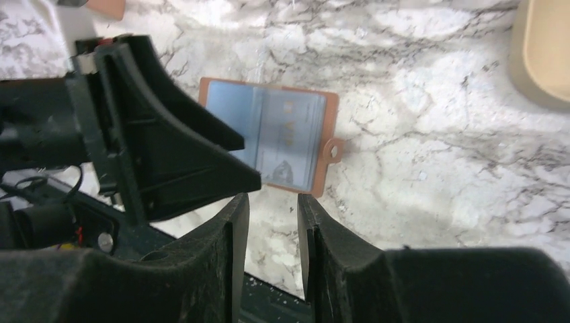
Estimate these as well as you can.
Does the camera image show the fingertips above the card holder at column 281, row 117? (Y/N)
N.

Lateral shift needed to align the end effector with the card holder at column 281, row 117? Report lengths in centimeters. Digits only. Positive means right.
0.3

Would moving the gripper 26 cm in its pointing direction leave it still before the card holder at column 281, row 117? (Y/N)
N.

